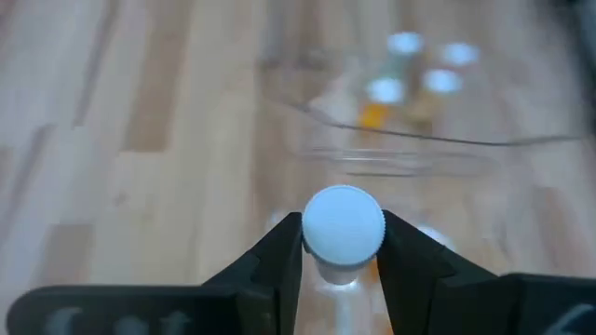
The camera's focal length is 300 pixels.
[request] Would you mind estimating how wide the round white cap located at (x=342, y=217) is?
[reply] 26mm
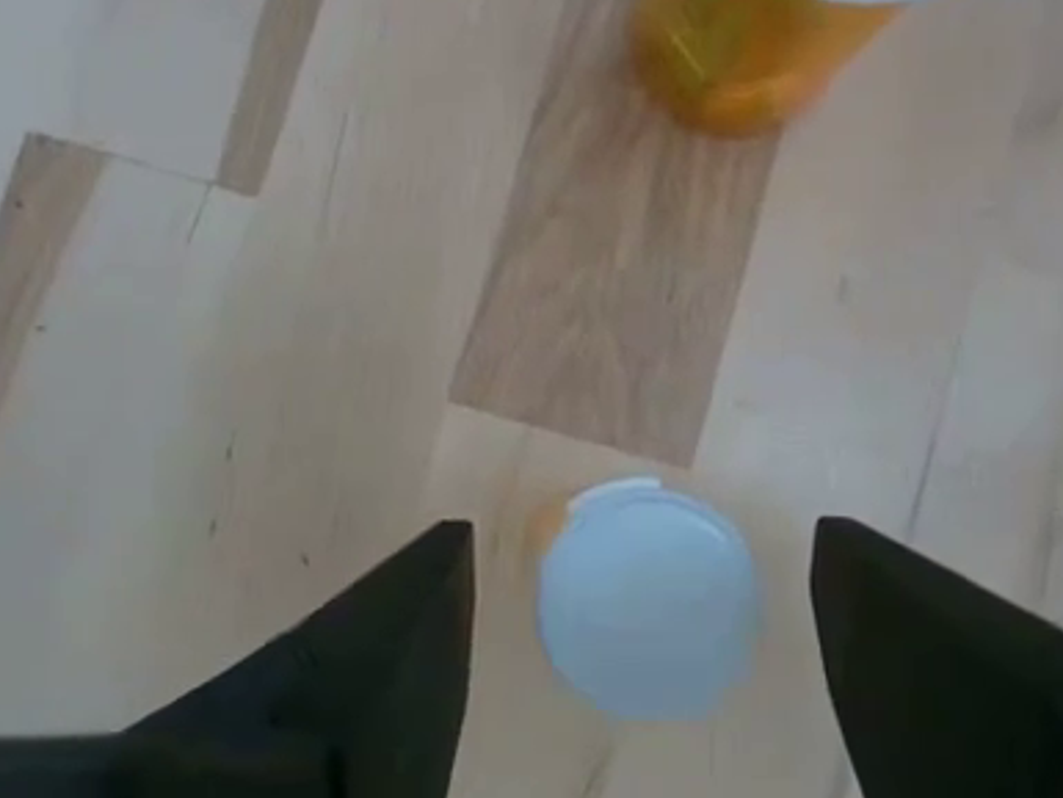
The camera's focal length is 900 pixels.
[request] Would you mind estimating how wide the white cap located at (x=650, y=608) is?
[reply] 24mm
